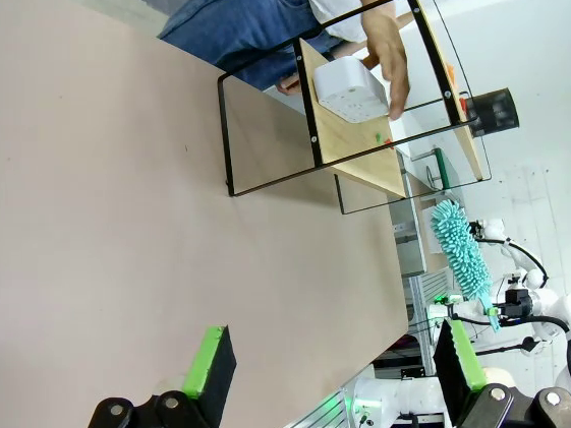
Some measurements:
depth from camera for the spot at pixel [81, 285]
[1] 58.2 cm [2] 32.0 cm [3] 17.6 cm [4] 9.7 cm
[2]
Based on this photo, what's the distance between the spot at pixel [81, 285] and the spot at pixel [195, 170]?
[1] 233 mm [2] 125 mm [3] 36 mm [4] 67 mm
[1]
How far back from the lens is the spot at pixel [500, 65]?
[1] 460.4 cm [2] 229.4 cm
[2]
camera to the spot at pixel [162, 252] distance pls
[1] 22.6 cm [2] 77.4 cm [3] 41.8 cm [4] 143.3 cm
[3]
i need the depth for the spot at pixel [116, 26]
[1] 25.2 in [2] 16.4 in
[2]
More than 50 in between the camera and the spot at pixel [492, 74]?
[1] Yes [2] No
[1]
